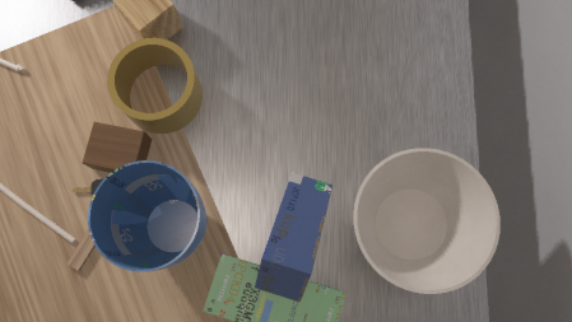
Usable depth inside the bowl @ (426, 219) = 5.1 centimetres
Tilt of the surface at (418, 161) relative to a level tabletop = 61 deg
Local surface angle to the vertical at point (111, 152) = 90 deg
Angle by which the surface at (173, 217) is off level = 0 deg
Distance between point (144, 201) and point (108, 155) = 6.1 centimetres
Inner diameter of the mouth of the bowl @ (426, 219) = 13.4 centimetres
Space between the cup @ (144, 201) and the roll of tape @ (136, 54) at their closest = 6.1 centimetres
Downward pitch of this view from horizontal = 77 deg
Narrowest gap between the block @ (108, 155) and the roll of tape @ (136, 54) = 0.7 centimetres
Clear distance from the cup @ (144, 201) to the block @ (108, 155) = 2.4 centimetres
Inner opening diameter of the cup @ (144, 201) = 9.2 centimetres
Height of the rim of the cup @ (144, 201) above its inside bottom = 10.6 centimetres
